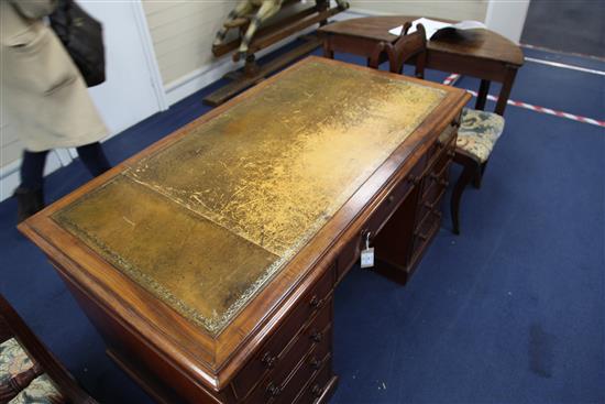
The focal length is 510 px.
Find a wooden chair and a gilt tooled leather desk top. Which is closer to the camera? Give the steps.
Wooden chair: at (470, 126), depth ~ 218.0 cm
Gilt tooled leather desk top: at (246, 187), depth ~ 138.8 cm
Depths: 138.8 < 218.0
Answer: gilt tooled leather desk top
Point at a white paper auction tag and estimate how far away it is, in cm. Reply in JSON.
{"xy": [367, 253], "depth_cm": 144.3}
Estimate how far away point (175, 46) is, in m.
3.19
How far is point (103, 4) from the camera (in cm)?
265.6
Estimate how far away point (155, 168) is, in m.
1.48
